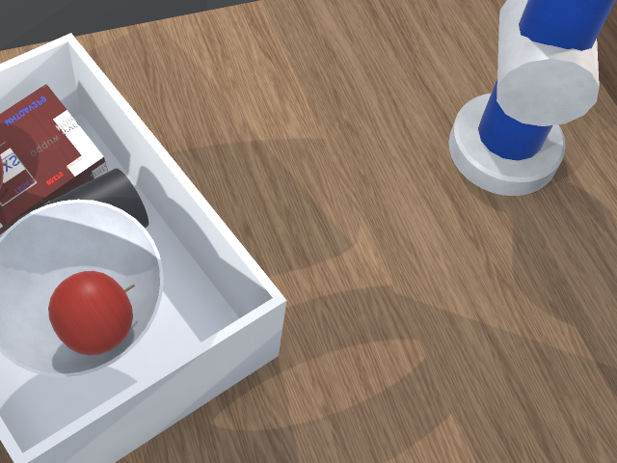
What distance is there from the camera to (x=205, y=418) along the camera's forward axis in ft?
2.819

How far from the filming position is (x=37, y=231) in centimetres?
82.2

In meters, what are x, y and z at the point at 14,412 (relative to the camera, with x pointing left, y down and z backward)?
(0.274, 0.169, -0.842)

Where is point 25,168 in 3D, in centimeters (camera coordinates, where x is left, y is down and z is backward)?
(27.9, -6.2, -89.1)

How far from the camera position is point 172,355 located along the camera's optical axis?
0.887 meters

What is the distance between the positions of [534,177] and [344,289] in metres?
0.253

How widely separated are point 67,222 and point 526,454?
0.488 metres

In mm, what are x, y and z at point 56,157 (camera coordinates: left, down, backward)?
(251, -73, -897)

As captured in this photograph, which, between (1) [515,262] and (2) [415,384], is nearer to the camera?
(2) [415,384]

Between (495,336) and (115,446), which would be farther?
(495,336)

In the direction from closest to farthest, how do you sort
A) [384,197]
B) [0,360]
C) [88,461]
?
[88,461], [0,360], [384,197]

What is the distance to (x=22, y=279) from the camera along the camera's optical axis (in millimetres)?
820

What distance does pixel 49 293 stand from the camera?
2.701ft

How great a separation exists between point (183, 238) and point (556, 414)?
417mm

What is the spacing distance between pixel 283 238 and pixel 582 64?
352 mm

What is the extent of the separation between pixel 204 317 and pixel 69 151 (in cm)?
21.4

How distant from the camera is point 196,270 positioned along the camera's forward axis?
939 mm

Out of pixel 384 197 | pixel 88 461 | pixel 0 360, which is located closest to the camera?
pixel 88 461

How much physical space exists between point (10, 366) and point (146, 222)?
0.189 m

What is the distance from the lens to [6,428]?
715 mm

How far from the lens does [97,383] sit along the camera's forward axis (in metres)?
0.865

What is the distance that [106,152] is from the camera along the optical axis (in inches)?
39.68
